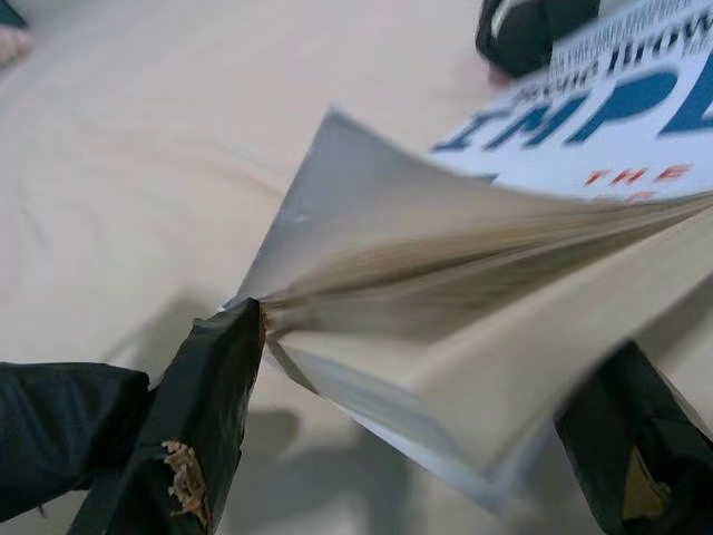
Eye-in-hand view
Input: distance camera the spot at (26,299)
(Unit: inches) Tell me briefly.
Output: Measured from the camera, the spot at (26,299) is 11.7 inches away.
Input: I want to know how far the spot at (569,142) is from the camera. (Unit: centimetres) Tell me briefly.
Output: The spot at (569,142) lies at roughly 16.4 centimetres from the camera.
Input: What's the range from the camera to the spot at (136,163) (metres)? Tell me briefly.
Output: From the lens, the spot at (136,163) is about 0.361 metres away.
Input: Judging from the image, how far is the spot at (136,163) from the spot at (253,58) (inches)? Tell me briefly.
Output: Taking depth into account, the spot at (136,163) and the spot at (253,58) are 5.4 inches apart.
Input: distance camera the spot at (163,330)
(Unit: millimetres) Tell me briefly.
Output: Relative to the camera, the spot at (163,330) sits at a depth of 220 millimetres.
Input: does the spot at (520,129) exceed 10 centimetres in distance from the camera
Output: Yep.
